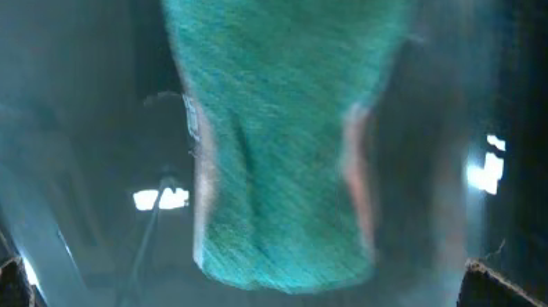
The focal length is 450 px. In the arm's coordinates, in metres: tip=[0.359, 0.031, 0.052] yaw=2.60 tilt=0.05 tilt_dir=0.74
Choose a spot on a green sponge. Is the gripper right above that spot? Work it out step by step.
Green sponge: pixel (288, 14)
Where the gripper would land: (243, 198)
Error right in the image: about 0.009 m
Error up in the image: about 0.050 m
Image right, in the arm's axes = (cos(yaw), sin(yaw)) = (cos(2.60), sin(2.60)) = (-0.857, 0.516)
Image up, in the arm's axes = (-sin(yaw), cos(yaw)) = (-0.516, -0.857)
Move = error right * image right + error up * image up = 0.009 * (-0.857, 0.516) + 0.050 * (-0.516, -0.857) = (-0.034, -0.038) m
Target = tip + move = (0.359, 0.031) + (-0.034, -0.038) = (0.325, -0.007) m
Distance to move = sqrt((-0.034)^2 + (-0.038)^2) = 0.051 m
Lined up (within 0.02 m)? 0.051 >= 0.02, so no
